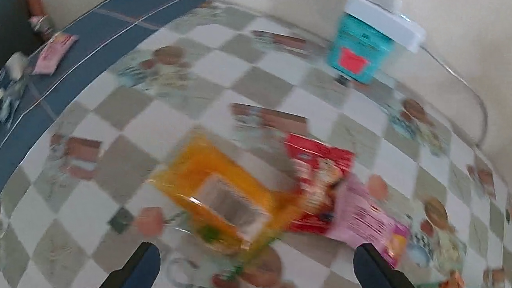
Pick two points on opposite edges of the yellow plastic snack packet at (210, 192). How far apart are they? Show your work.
Actual size ≈ 9.4 cm
Endpoints: (168, 165), (275, 234)
Size in pixels = √((275 − 168)² + (234 − 165)²) = 127 px
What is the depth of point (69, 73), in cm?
26.9
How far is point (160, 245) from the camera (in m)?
0.20
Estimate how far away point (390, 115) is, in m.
0.30
